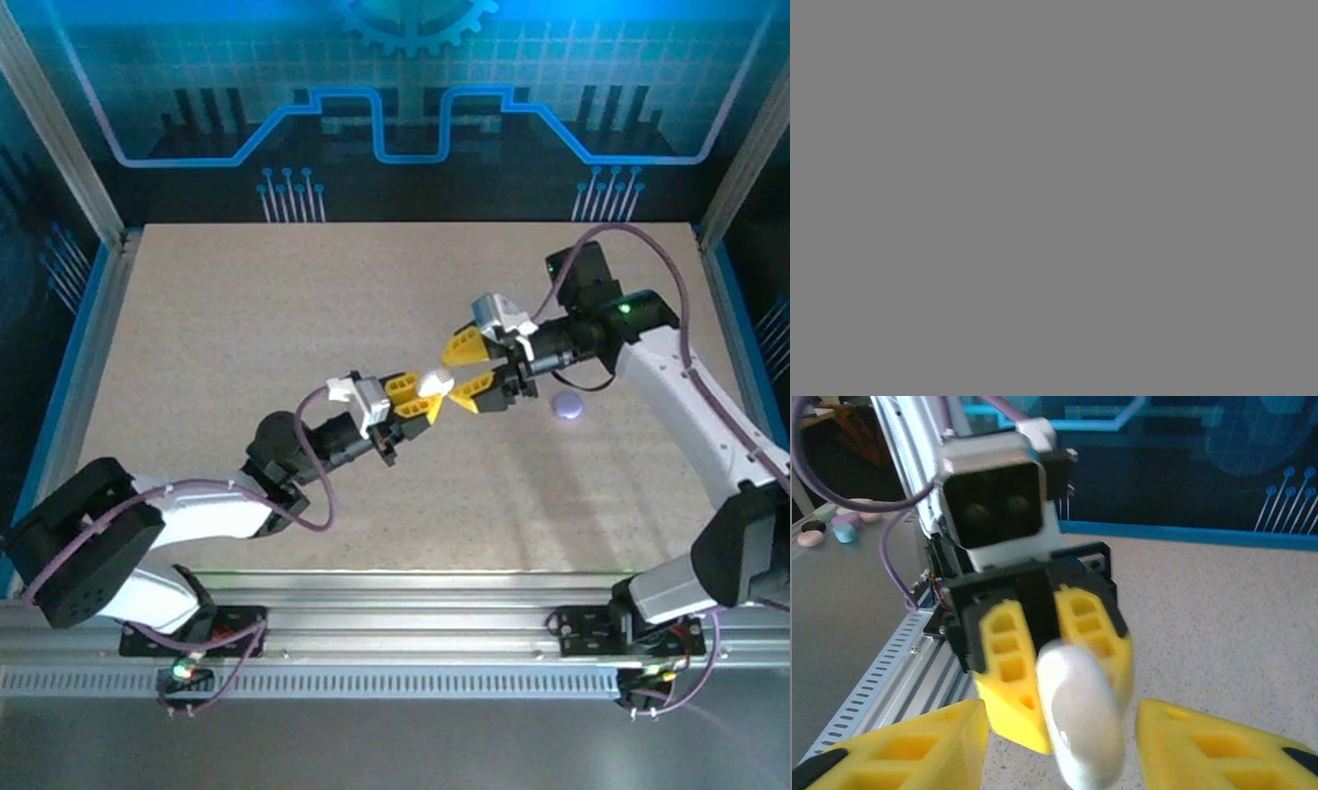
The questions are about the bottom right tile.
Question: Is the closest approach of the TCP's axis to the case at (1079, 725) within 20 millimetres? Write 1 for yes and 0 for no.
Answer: 1

